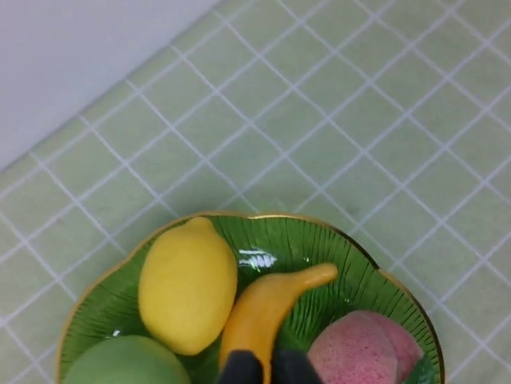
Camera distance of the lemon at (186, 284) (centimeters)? 36.8 cm
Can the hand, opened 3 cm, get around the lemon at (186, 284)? No
